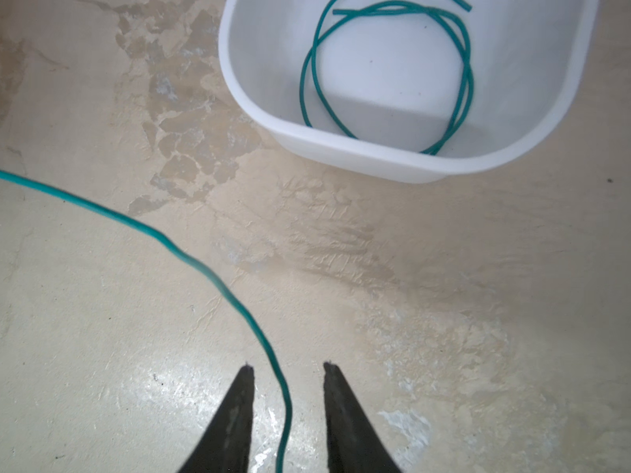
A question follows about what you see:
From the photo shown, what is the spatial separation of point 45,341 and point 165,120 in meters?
0.188

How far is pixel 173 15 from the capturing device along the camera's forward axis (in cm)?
20.5

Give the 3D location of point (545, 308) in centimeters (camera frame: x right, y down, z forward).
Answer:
(13.9, 4.1, 17.9)

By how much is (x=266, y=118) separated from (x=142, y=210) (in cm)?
13.3

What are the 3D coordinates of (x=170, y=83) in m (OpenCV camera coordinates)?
(-0.116, -0.114, 0.200)

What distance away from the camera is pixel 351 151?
0.409 ft

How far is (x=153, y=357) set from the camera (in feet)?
0.605

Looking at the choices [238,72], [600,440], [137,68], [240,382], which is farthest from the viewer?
[137,68]

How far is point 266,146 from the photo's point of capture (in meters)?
0.193

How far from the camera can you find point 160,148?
19.7 centimetres

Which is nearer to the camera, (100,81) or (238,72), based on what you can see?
(238,72)

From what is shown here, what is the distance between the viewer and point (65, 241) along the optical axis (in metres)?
0.194

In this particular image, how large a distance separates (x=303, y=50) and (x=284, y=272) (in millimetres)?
149

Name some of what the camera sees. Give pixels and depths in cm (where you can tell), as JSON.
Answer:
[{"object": "teal cable", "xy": [168, 241]}, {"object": "white tub", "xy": [242, 103], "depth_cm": 12.7}]

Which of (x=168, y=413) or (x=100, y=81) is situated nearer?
(x=168, y=413)

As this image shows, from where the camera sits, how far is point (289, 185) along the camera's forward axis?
0.190 m

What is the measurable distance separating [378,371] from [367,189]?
0.113 m

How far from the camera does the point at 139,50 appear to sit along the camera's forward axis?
0.670 ft
